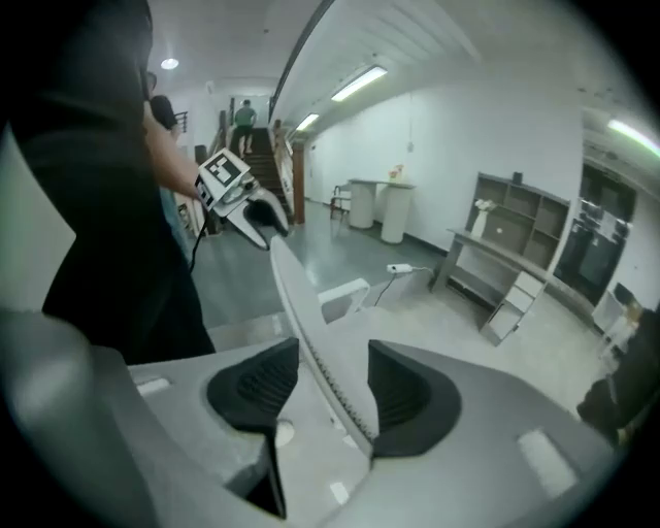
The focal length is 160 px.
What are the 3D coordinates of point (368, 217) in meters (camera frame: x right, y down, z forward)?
(0.613, -0.729, 2.408)

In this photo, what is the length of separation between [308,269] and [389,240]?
1.202 meters

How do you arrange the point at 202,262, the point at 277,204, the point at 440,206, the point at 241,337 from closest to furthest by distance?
1. the point at 277,204
2. the point at 241,337
3. the point at 202,262
4. the point at 440,206

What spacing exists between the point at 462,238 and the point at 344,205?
2.667 m

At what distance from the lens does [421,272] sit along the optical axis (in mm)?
1439

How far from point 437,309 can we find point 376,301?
0.662 meters

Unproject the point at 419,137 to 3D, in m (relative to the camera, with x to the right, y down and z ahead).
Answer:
(1.183, -1.666, 1.579)

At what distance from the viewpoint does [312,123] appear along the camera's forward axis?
384.7 centimetres

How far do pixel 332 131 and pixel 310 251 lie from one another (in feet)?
11.743

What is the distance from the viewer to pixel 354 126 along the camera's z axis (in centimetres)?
257.3

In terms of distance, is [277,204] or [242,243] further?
[242,243]

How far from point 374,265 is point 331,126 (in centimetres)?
397.6

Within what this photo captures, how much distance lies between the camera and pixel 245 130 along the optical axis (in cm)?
349.8

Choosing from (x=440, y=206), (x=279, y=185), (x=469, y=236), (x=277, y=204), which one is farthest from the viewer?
(x=279, y=185)

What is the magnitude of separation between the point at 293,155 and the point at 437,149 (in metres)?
1.981

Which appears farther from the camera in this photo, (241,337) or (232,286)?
(232,286)

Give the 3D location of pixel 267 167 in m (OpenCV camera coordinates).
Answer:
(-1.471, -2.222, 3.174)

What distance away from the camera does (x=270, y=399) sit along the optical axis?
0.068 meters

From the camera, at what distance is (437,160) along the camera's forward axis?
4.856 feet

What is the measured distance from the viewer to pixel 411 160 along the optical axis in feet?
5.880

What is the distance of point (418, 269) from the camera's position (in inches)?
55.13

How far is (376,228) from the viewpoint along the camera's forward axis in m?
2.546

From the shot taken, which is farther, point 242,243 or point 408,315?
point 242,243
